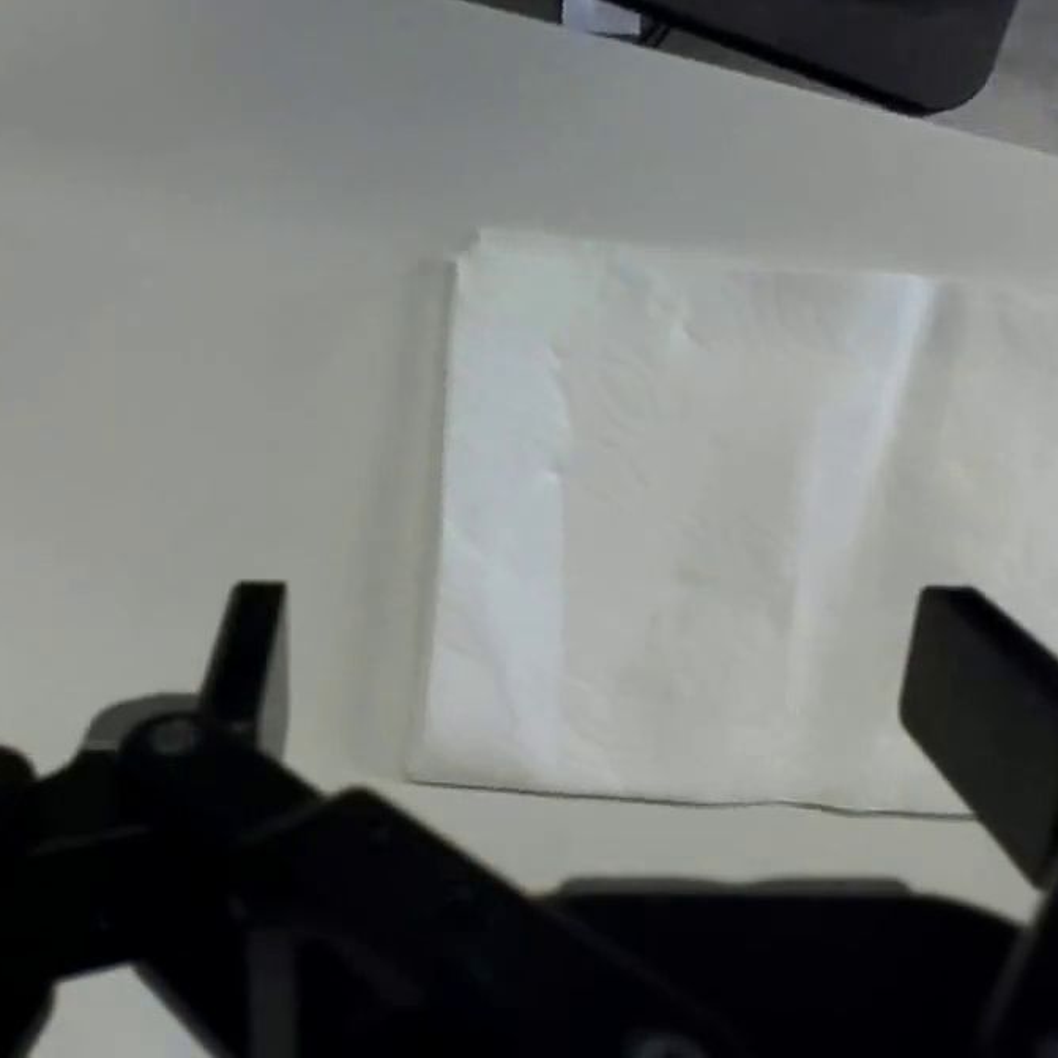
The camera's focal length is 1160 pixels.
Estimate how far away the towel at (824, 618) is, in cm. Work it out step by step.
Actual size ≈ 18.2 cm
Edge pixels: (805, 805), (862, 273)
Size in the image = √((862 − 805)² + (805 − 273)²) = 535 px
Depth = focal length × actual size ÷ size in the image = 1160 × 18.2 ÷ 535 = 39.5 cm
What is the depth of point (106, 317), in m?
0.35
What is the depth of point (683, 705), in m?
0.39
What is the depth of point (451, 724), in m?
0.38
